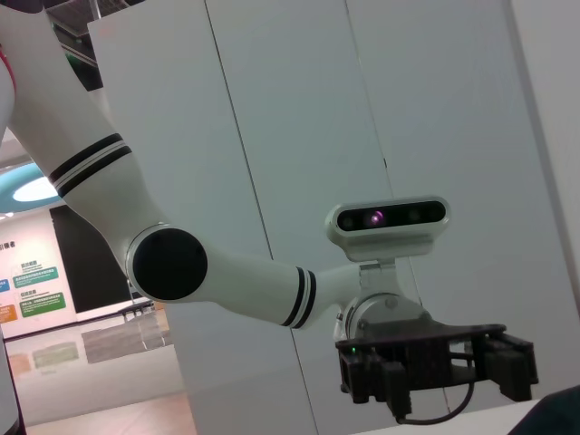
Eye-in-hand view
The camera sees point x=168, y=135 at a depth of 176.3 cm.
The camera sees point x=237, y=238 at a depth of 173.6 cm.
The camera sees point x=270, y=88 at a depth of 171.4 cm.
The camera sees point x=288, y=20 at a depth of 168.6 cm.
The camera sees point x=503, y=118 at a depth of 162.9 cm.
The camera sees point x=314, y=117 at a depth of 170.1 cm.
